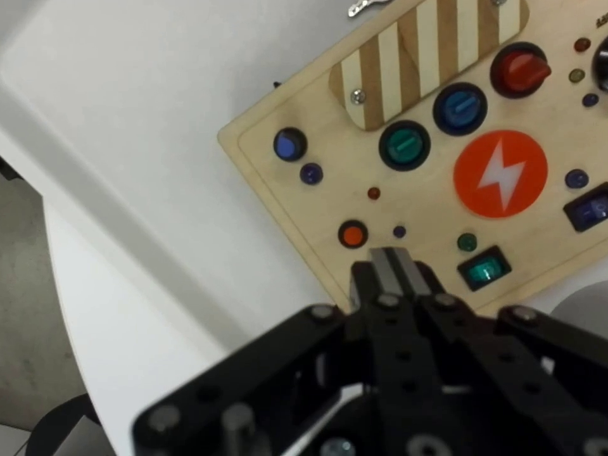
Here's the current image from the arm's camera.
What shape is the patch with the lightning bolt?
Round, like a disc.

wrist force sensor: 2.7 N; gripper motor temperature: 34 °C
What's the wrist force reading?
The wrist force sensor reads 2.7 N.

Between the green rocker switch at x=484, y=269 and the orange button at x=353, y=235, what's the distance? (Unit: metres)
about 0.060 m

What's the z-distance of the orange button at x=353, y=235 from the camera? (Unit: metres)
about 0.213 m

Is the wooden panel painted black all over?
No, it's bare light wood.

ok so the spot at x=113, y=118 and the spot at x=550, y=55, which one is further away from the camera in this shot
the spot at x=113, y=118

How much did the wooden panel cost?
I can't tell its price from the photo.

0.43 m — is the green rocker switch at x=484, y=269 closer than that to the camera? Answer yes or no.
yes

